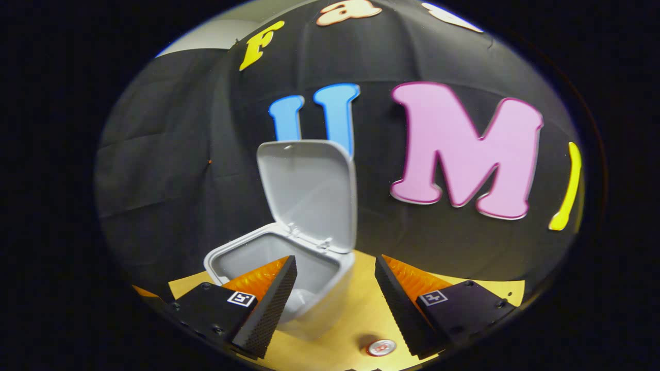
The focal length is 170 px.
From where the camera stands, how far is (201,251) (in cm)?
77.9

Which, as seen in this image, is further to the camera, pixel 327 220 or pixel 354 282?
pixel 354 282

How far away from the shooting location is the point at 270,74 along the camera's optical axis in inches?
15.92

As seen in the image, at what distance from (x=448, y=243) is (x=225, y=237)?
98.5cm

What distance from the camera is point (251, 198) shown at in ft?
2.076

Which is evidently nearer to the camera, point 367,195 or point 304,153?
point 304,153

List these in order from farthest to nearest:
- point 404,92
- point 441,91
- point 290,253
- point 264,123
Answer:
point 264,123
point 290,253
point 404,92
point 441,91

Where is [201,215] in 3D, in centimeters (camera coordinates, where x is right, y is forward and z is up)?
(-67.4, 64.8, -15.2)

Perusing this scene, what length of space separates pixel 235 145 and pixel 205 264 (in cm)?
49.9

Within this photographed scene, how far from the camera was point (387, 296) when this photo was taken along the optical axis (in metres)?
0.092

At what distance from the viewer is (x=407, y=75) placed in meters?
0.242

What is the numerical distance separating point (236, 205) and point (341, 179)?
62.4 cm

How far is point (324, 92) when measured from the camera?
0.362m

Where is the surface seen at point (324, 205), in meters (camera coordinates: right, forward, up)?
(-0.011, 0.240, -0.026)

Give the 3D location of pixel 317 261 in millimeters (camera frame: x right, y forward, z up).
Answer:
(-29, 296, -161)

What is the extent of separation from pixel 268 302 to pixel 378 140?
0.375m

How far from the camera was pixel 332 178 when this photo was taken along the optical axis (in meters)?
0.210

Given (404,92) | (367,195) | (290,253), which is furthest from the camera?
(367,195)

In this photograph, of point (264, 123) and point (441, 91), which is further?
point (264, 123)

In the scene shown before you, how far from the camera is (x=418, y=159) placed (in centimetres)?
31.3

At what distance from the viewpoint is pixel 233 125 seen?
1.615 feet

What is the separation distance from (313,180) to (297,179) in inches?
1.31

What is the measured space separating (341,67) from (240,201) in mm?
671
